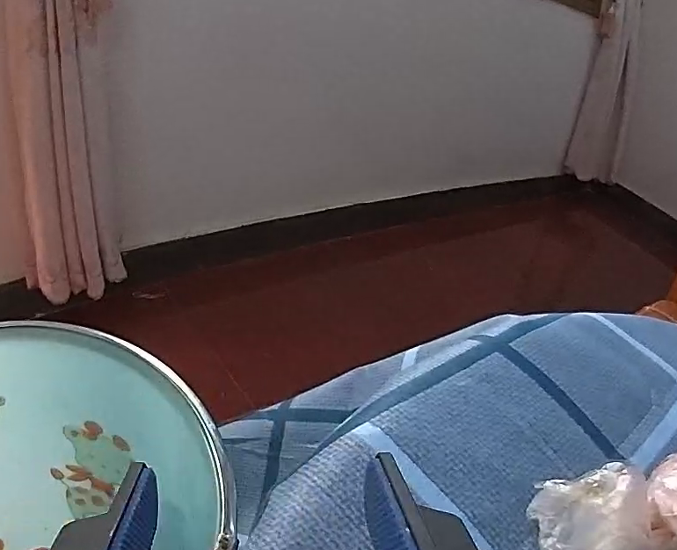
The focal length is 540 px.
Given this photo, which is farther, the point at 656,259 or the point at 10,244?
the point at 656,259

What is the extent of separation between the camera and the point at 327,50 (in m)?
1.33

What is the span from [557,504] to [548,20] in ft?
6.73

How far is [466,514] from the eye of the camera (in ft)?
0.67

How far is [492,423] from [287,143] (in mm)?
1250

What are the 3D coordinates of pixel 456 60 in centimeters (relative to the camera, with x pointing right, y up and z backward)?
(39.3, 68.9, -162.3)

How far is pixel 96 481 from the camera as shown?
1.070ft

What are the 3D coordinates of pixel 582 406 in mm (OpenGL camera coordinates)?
(137, -68, -272)

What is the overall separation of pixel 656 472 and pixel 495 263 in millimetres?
1634

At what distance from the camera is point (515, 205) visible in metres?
2.24

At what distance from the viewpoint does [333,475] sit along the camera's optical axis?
210 mm

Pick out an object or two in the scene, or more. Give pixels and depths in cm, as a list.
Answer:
- blue-checked tablecloth [483,445]: 23.7 cm

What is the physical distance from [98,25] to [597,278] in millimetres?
1779

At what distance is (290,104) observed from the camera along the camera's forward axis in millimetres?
1348

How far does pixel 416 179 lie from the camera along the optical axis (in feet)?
5.90

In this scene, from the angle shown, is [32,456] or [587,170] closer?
[32,456]

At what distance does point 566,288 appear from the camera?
1.75m

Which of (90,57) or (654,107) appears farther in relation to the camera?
(654,107)
